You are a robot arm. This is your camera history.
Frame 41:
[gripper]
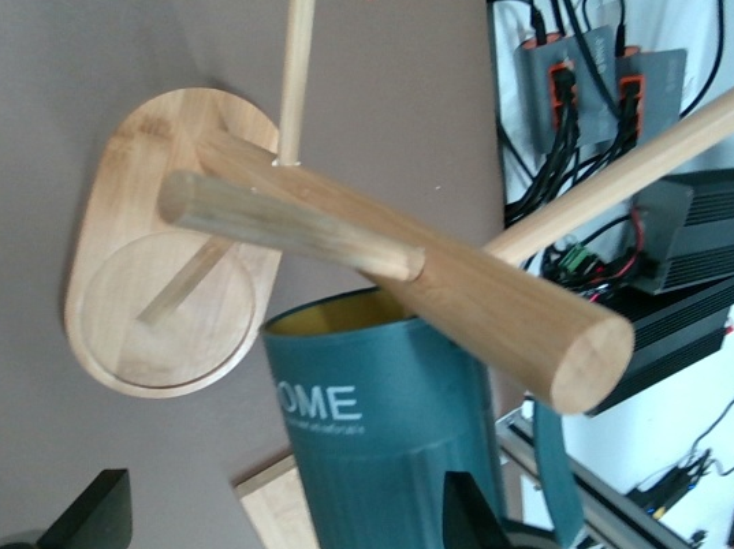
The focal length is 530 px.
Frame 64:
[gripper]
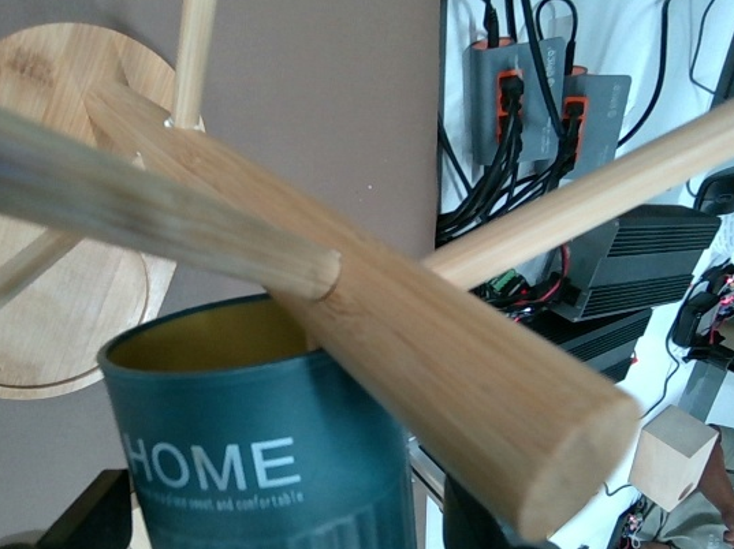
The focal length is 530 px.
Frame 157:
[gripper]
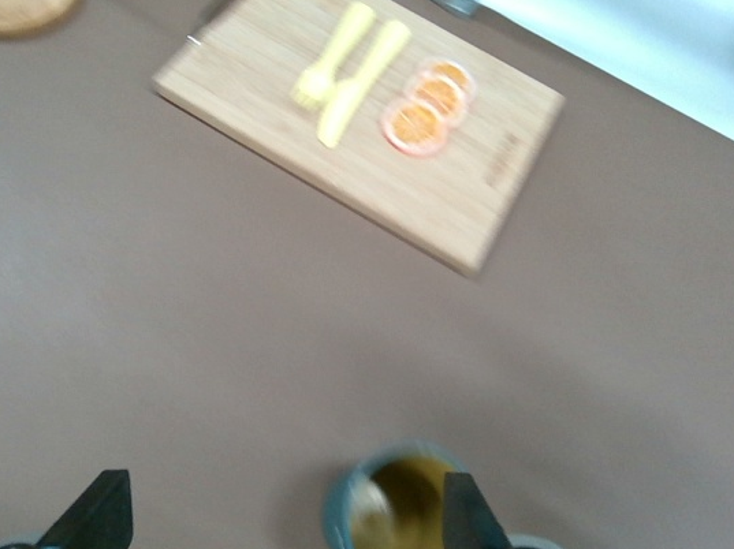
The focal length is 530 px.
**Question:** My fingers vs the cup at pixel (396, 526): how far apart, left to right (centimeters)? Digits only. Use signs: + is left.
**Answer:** -6.2

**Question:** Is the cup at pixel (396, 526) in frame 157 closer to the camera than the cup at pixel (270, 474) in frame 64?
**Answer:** nope

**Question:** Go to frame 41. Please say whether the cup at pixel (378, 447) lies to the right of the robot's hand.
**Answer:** yep

